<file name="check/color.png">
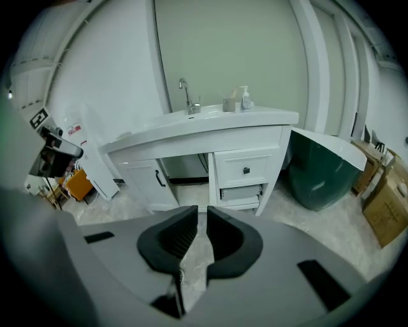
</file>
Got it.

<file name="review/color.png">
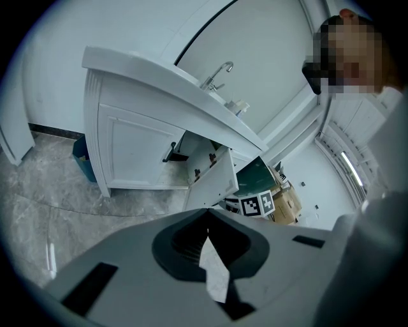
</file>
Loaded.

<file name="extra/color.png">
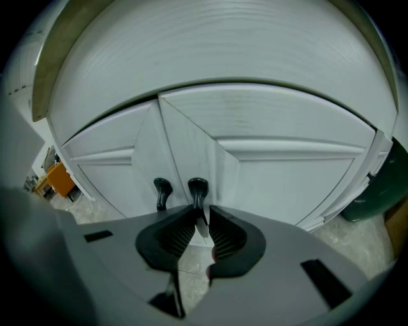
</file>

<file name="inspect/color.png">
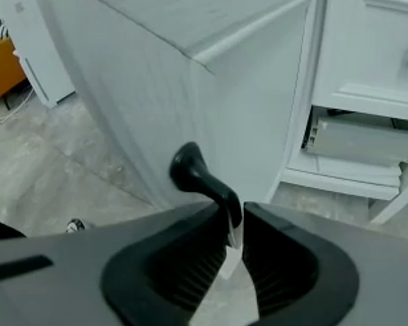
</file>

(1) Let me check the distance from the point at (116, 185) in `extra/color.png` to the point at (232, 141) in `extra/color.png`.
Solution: My estimate is 175 millimeters.
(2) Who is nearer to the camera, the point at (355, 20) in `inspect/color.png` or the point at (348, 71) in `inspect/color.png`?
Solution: Going with the point at (355, 20) in `inspect/color.png`.
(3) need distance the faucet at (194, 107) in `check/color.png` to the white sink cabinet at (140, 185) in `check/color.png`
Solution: 681 millimeters or so.
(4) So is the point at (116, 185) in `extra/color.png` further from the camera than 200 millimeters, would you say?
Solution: no
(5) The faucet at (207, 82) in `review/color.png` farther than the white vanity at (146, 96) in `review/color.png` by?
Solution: About 351 millimeters.
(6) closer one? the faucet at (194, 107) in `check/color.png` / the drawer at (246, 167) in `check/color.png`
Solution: Closer: the drawer
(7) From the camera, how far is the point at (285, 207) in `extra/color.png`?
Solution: Depth: 114 millimeters.
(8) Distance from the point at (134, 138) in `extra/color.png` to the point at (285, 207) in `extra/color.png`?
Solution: 210 millimeters
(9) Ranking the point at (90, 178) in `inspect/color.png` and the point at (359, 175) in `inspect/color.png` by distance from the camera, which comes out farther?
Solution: Farther: the point at (90, 178) in `inspect/color.png`
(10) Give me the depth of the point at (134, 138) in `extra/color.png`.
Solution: Estimated at 65 millimeters.
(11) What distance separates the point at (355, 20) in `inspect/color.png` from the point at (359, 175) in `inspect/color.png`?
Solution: About 390 millimeters apart.
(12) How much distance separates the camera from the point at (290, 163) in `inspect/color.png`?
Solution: Around 469 millimeters.
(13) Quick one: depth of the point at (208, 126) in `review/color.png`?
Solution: It's about 354 millimeters away.
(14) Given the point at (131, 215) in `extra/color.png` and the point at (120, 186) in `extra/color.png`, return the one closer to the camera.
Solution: The nearer one is the point at (120, 186) in `extra/color.png`.
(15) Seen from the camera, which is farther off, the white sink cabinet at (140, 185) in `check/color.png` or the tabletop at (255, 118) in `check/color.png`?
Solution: Farther: the white sink cabinet
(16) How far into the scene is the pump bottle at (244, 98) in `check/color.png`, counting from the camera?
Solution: I'd say 589 millimeters.
